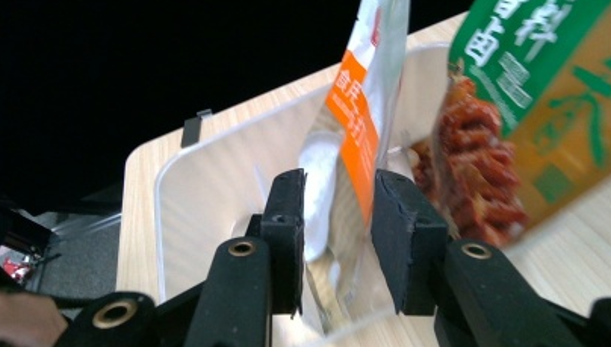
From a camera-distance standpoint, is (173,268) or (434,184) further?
(434,184)

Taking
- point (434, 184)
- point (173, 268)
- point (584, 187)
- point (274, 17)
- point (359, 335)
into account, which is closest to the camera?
point (584, 187)

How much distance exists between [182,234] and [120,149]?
889 millimetres

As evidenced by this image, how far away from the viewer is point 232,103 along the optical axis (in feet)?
3.110

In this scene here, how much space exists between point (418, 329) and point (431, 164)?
118 mm

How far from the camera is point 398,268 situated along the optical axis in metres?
0.081

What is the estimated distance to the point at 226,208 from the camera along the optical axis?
28.2 cm

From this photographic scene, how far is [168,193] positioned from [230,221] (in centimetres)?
7.7

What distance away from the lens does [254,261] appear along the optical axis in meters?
0.066

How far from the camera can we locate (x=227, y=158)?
0.250 meters

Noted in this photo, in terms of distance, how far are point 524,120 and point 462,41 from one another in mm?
84

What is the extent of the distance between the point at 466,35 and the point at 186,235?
22.9 cm

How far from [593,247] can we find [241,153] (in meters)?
0.253

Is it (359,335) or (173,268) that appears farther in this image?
(359,335)

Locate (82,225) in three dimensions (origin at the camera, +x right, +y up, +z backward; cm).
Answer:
(-83.3, -19.2, -121.6)

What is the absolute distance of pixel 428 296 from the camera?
0.078 meters

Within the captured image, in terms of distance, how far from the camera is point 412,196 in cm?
8.6

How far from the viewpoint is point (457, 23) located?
0.387 metres

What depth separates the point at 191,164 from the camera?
23.9 cm

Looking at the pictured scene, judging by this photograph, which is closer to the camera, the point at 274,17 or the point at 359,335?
the point at 359,335

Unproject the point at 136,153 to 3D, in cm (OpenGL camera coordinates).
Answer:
(-20.3, 2.4, -39.2)

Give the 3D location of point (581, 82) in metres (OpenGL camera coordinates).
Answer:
(0.110, 0.036, -0.130)

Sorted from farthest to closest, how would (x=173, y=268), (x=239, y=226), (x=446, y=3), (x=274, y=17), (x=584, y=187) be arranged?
(x=446, y=3) > (x=274, y=17) > (x=239, y=226) > (x=173, y=268) > (x=584, y=187)
